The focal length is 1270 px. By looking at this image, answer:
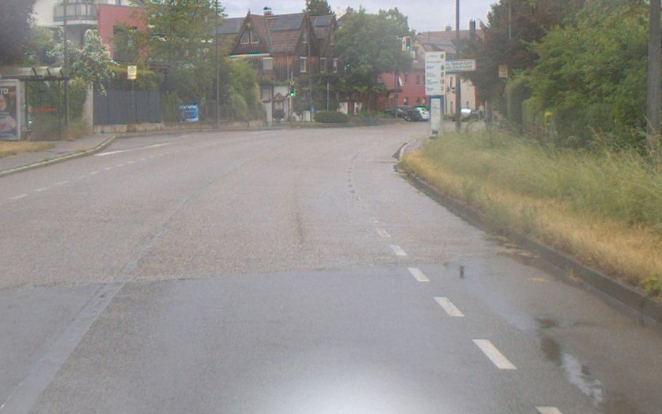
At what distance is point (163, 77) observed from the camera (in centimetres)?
7132

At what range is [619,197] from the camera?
14744 millimetres

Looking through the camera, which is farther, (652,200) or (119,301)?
(652,200)

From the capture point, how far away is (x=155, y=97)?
70.5 metres

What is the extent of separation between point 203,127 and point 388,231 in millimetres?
62737

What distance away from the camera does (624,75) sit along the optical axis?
103ft

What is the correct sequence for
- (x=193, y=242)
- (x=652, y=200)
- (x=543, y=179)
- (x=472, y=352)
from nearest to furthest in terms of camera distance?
(x=472, y=352)
(x=652, y=200)
(x=193, y=242)
(x=543, y=179)

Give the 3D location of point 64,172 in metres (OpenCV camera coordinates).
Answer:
(-5.82, -0.70, 27.49)

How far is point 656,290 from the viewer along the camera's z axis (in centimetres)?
1010

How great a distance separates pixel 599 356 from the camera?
27.2 feet

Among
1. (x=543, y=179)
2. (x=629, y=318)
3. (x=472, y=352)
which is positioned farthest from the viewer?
(x=543, y=179)

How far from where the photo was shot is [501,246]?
48.3 ft

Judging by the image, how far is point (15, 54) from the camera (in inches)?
1810

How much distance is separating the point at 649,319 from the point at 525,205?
6.94m

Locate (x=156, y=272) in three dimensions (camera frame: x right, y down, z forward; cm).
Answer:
(-165, 59, 1199)

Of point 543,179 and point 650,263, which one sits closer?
point 650,263

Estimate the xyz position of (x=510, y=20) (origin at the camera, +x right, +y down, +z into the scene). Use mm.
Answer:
(9111, -8997, 64384)

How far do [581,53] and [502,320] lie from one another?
26.6m

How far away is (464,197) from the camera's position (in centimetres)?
2052

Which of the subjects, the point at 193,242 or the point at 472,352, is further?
the point at 193,242

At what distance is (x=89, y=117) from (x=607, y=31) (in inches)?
1134

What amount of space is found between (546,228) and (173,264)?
4.27 meters

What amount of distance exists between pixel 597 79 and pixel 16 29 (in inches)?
876
